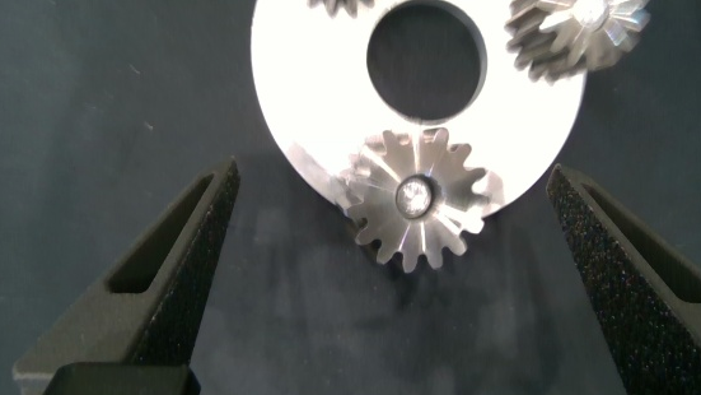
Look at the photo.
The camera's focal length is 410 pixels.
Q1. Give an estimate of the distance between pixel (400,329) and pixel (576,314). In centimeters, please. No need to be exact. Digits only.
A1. 9

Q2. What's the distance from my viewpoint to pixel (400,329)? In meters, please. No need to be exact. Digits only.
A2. 0.18

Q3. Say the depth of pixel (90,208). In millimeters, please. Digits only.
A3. 163

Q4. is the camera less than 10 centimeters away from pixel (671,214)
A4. No

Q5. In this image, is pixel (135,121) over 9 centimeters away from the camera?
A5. Yes

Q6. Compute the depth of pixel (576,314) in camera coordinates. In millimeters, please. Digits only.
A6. 195

